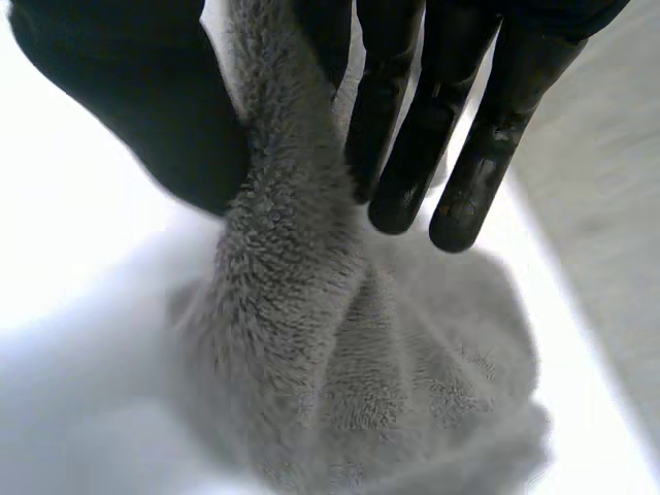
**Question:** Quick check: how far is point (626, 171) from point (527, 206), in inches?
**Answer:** 5.1in

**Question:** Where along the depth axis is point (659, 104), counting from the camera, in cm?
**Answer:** 48.9cm

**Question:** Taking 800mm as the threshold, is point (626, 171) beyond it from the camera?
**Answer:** No

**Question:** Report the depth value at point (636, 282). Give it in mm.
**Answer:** 524mm

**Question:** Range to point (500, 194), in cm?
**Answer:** 60.9cm

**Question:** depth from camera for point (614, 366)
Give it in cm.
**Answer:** 55.3cm

